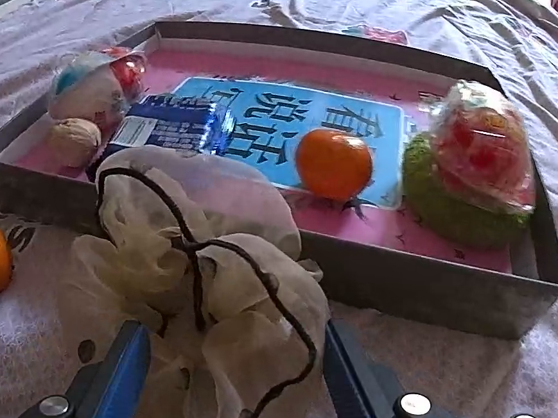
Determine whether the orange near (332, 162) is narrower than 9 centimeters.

yes

